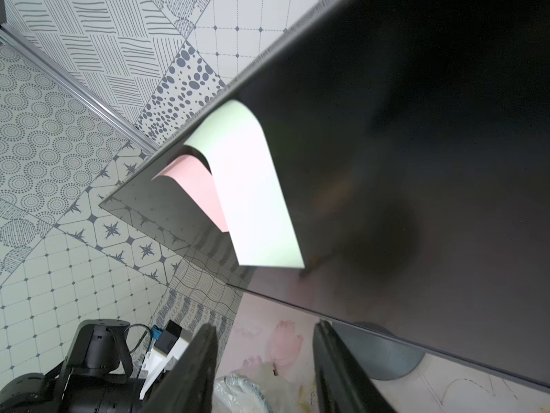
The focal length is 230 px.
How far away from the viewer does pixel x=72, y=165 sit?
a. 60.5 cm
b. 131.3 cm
a. 60.5 cm
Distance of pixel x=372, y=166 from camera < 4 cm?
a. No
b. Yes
a. No
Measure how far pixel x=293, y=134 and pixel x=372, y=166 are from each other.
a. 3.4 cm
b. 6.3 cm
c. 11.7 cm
a. 3.4 cm
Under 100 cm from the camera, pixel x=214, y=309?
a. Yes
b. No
a. Yes
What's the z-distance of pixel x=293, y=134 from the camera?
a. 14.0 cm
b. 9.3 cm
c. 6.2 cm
b. 9.3 cm
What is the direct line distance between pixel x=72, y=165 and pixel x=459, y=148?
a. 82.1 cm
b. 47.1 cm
a. 82.1 cm
